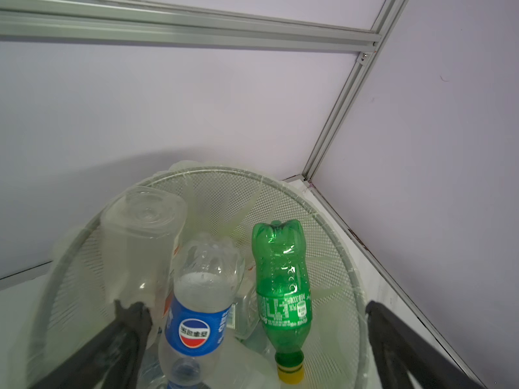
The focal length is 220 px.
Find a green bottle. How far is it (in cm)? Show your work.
Position in the image: (283, 297)
Edge pixels: (258, 304), (310, 298)
Size in the image = √((310 − 258)² + (304 − 298)²) = 52 px
Real size ≈ 5.6 cm
Distance from the camera = focal length × real size / size in the image = 220 × 5.6 / 52 = 23.7 cm
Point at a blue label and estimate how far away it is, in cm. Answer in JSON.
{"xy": [195, 324], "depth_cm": 17.1}
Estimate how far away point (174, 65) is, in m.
0.31
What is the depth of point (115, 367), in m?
0.08
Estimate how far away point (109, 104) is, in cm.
30.2
